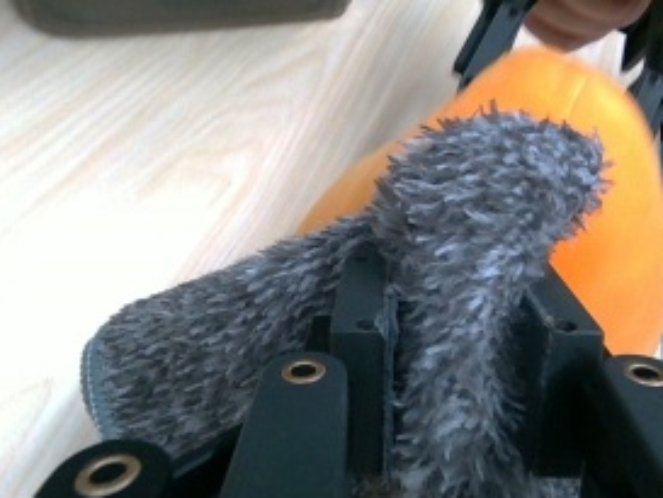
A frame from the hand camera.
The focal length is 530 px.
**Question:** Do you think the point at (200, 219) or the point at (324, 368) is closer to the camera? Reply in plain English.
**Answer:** The nearer to the camera, of the point at (200, 219) and the point at (324, 368), is the point at (324, 368).

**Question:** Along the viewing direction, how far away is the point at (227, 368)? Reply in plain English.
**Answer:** The depth at the point at (227, 368) is 10.2 centimetres.

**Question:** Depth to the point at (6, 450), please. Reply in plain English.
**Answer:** The camera's distance to the point at (6, 450) comes out to 17.9 centimetres.

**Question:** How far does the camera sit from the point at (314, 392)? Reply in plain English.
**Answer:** The distance from the camera to the point at (314, 392) is 6.8 centimetres.

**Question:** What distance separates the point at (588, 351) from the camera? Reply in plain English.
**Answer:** The z-distance from the camera to the point at (588, 351) is 7.2 centimetres.

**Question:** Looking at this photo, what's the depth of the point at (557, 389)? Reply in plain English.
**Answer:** From the viewpoint of this photo, the point at (557, 389) is 7.3 centimetres away.

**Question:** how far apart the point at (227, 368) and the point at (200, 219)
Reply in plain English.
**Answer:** The 3D distance between the point at (227, 368) and the point at (200, 219) comes to 15.1 centimetres.

